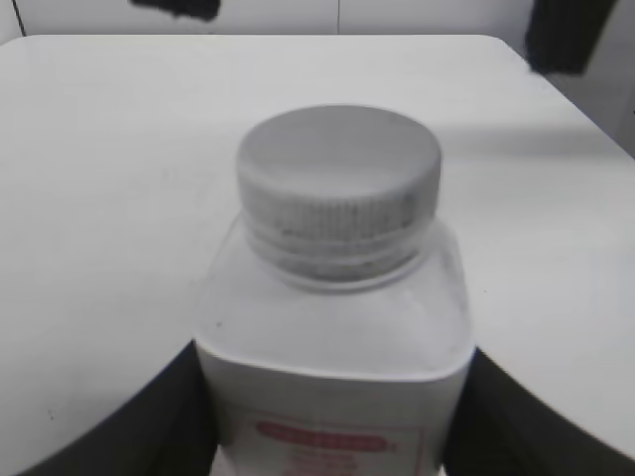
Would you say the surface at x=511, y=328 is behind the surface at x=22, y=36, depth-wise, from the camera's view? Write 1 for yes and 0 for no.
0

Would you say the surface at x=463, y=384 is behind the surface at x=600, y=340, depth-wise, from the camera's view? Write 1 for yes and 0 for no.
0

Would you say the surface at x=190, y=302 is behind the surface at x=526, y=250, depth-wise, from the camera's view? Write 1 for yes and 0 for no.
0

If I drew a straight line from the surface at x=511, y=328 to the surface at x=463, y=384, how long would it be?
0.113 metres

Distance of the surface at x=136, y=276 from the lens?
0.219 metres

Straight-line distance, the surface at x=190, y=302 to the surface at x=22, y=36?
0.489 metres

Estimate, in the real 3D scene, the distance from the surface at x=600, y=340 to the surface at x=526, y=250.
0.056 metres

